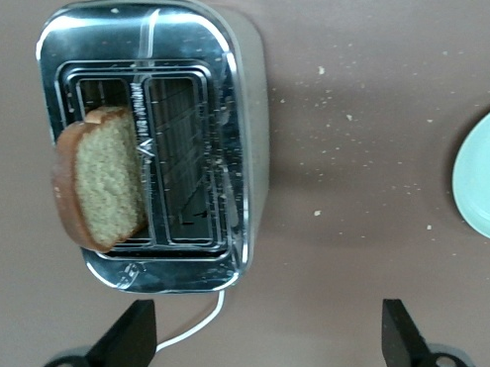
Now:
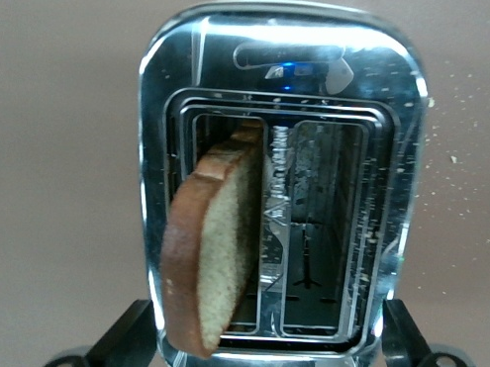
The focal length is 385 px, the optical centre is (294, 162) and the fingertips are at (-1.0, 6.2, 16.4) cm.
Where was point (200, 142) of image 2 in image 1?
[92, 102]
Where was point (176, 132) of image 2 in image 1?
[68, 93]
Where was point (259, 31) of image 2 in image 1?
[107, 17]
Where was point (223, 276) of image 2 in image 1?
[112, 195]
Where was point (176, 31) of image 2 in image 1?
[54, 22]
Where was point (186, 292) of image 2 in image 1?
[69, 195]
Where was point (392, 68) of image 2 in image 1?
[201, 35]
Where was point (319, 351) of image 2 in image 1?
[201, 257]
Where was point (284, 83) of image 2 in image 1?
[130, 52]
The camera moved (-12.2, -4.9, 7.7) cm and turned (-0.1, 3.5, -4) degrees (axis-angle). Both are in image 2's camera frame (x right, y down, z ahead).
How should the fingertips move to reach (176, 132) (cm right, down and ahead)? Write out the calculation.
Same point in image 1: (68, 93)
Lens distortion: small
Without the rotation = (68, 93) rotated by (0.1, -3.5, 4) degrees = (41, 73)
Shift in x = 41 − 176 = -135 px
Pixels from centre = 41 − 294 = -253 px
Depth = (focal length × move right − pixels from centre × move ahead) ÷ shift = (385 × (-12.2) − (-253) × 7.7) ÷ (-135) = (-4697 − (-1948.1)) ÷ (-135) = -2748.9 ÷ (-135) = 20.4 cm
Right of the camera = (x − centre x) × depth ÷ focal length = (176 − 294) × 20.4 ÷ 385 = -6.3 cm
Down from the camera = (y − centre y) × depth ÷ focal length = (132 − 162) × 20.4 ÷ 385 = -1.6 cm
From the fingertips = (right, down, depth) − fingertips = (-6.3, -1.6, 20.4) − (-1.0, 6.2, 16.4) = (-5.3, -7.8, 4.0) cm
Between the fingers? no
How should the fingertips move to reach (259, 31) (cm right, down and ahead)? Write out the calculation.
Same point in image 1: (107, 17)
Lens distortion: small
Without the rotation = (107, 17) rotated by (0.1, -3.5, 4) degrees = (88, -2)
Shift in x = 88 − 259 = -171 px
Pixels from centre = 88 − 294 = -206 px
Depth = (focal length × move right − pixels from centre × move ahead) ÷ shift = (385 × (-12.2) − (-206) × 7.7) ÷ (-171) = (-4697 − (-1586.2)) ÷ (-171) = -3110.8 ÷ (-171) = 18.2 cm
Right of the camera = (x − centre x) × depth ÷ focal length = (259 − 294) × 18.2 ÷ 385 = -1.7 cm
Down from the camera = (y − centre y) × depth ÷ focal length = (31 − 162) × 18.2 ÷ 385 = -6.2 cm
From the fingertips = (right, down, depth) − fingertips = (-1.7, -6.2, 18.2) − (-1.0, 6.2, 16.4) = (-0.7, -12.4, 1.8) cm
Between the fingers? no
